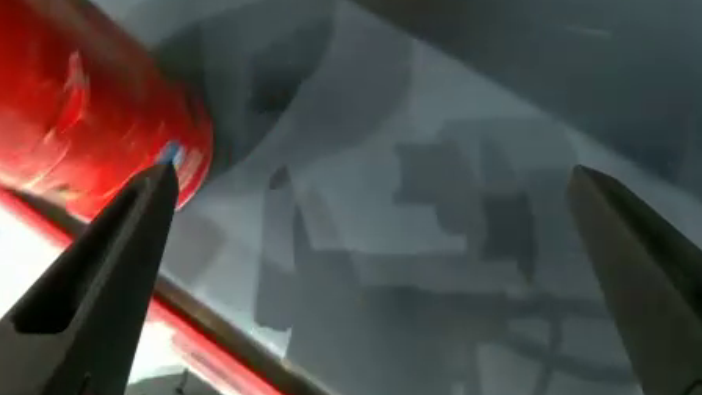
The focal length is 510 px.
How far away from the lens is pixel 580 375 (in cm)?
18.7

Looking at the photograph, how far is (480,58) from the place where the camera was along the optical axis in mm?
225

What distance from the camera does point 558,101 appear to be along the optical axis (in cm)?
21.9

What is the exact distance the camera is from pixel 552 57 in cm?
22.5

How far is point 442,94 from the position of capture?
22.0 cm

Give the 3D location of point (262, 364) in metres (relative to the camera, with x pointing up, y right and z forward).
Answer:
(-0.063, -0.034, 0.194)

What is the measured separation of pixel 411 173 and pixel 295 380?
9.2cm

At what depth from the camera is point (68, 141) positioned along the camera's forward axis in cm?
13.9

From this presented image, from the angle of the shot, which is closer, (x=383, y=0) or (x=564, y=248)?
(x=564, y=248)

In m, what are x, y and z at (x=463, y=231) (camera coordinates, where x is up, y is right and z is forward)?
(-0.013, 0.044, 0.202)

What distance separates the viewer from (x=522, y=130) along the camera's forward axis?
21.4 centimetres

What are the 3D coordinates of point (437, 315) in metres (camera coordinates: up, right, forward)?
(-0.045, 0.032, 0.194)

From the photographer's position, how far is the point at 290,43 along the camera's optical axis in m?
0.231

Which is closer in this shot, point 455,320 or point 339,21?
point 455,320

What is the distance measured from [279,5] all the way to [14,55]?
142 mm

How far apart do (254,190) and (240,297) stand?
4.4cm

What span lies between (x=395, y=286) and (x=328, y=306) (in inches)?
1.06

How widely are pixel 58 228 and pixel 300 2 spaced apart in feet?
0.474

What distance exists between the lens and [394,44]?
22.8 centimetres

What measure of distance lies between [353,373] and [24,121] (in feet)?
0.443
